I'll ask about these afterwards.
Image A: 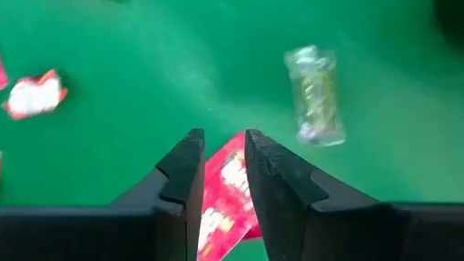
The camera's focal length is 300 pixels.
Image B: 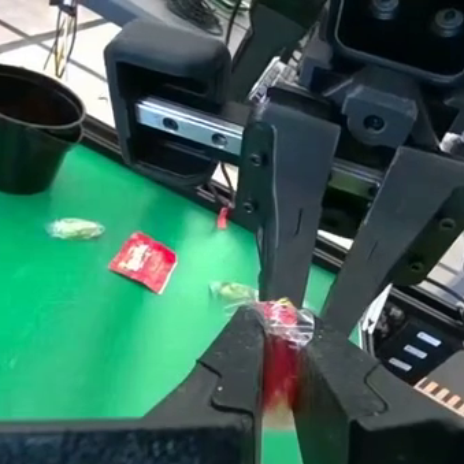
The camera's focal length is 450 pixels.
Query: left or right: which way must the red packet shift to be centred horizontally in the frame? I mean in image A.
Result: right
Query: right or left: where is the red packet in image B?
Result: left
